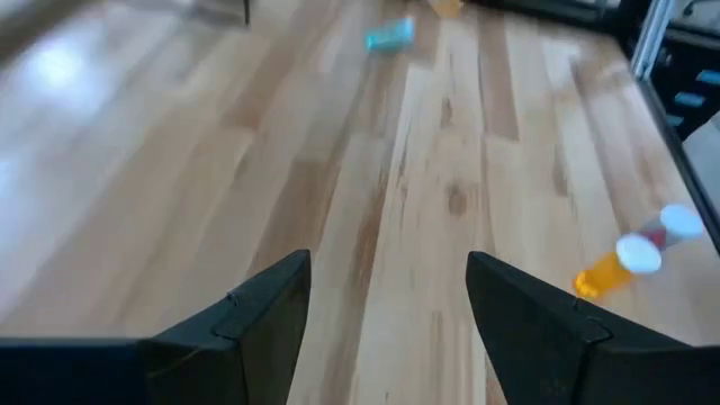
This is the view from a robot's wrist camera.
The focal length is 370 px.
Left or right of the gripper: the orange medicine bottle at (636, 259)? Answer in JSON.
Answer:
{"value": "right"}
Can you confirm the jaws are lined up with the light blue bottle at (388, 38) to within 5 centimetres? Answer in JSON.
Answer:
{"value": false}
Still short of the orange medicine bottle at (636, 259) after the jaws advance 26 centimetres straight ahead? Answer in JSON.
Answer:
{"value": false}
what's the forward distance to the light blue bottle at (388, 38) from the fingertips along the approach axis
Measure in cm. Answer in JSON.
Answer:
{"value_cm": 40.7}
